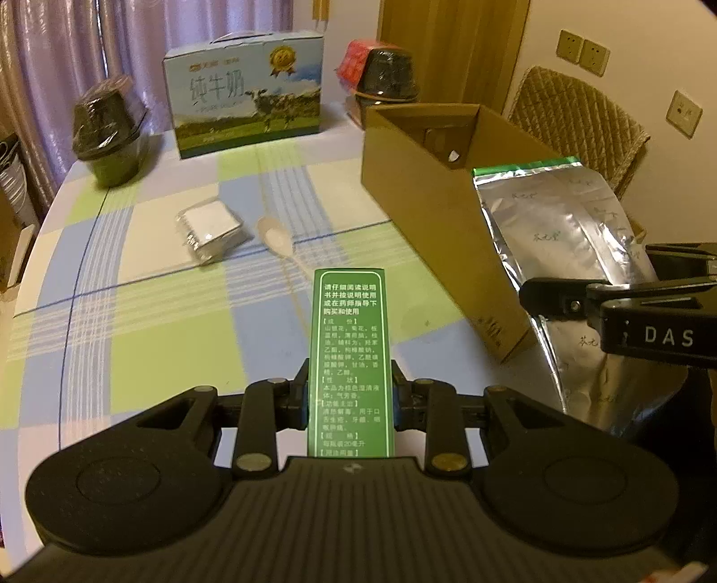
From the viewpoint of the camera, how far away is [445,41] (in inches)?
27.13

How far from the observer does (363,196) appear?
48.7cm

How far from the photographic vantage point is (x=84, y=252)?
37.2 centimetres

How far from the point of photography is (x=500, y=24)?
2.245ft

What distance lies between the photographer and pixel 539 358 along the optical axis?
1.050 feet

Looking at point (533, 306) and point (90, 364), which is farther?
point (90, 364)

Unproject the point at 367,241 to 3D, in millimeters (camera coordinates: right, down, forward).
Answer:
(19, -57, 425)

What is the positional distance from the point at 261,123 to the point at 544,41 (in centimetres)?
87.1

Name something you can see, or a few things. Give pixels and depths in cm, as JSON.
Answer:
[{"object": "tall green box", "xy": [348, 354], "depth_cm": 11.9}, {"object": "wrapped white packet", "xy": [210, 231], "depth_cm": 37.1}, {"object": "blue milk carton", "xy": [246, 93], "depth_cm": 49.2}, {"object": "pale spoon", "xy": [278, 239], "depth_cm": 40.6}, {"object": "checked tablecloth", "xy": [148, 323], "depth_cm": 31.8}]

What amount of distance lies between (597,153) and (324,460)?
36.58 inches

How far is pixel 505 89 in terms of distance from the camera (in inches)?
34.69

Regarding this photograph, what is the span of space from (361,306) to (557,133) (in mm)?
932

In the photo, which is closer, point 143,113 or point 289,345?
point 289,345

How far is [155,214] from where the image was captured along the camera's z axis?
0.43 metres

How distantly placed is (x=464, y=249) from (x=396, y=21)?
669mm

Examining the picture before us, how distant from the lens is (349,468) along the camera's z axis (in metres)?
0.06

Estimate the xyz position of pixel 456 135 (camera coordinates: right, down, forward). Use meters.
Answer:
(0.172, -0.248, 0.495)

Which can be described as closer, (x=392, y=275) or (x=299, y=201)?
(x=392, y=275)
